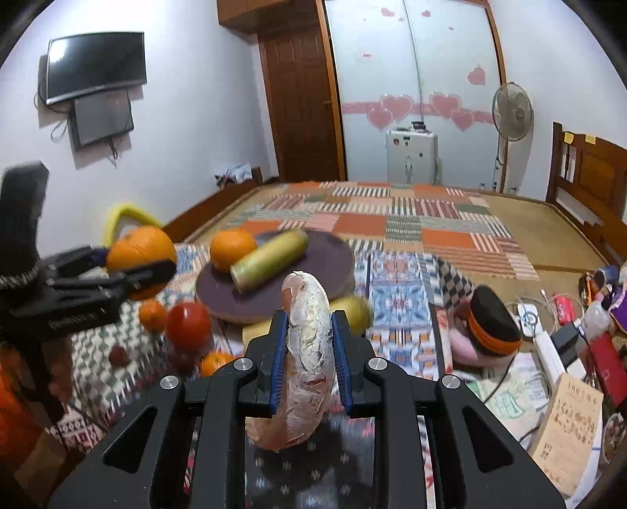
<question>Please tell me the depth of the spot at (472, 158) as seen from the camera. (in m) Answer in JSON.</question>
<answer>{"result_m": 1.584}</answer>
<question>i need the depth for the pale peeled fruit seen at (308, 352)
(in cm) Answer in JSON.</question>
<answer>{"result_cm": 10.4}</answer>
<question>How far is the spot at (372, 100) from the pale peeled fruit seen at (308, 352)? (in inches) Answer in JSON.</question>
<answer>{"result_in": 84.5}</answer>
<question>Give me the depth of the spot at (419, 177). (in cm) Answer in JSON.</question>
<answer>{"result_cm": 153.6}</answer>
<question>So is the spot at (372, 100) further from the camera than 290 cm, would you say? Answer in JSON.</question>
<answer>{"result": false}</answer>
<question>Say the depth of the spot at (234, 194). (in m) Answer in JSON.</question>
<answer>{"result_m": 1.240}</answer>
